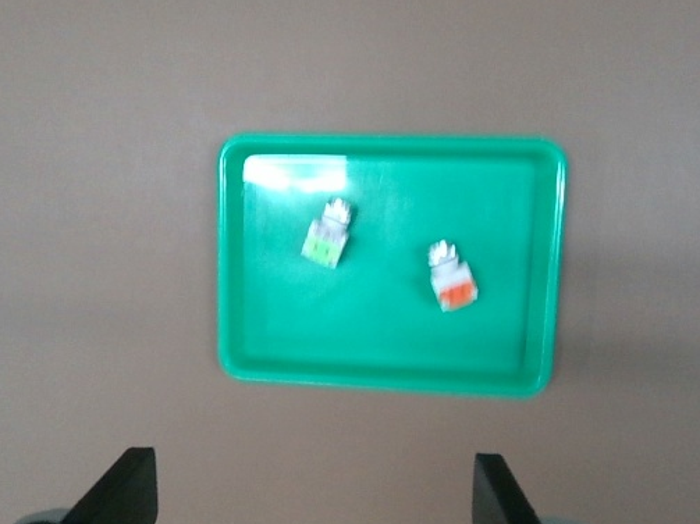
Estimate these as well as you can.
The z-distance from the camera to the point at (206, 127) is 558 millimeters.
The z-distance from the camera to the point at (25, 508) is 624 millimeters.
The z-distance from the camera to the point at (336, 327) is 568 millimeters.
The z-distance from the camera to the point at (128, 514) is 130 millimeters.
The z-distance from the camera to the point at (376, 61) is 536 millimeters.
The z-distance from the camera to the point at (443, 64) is 531 millimeters.
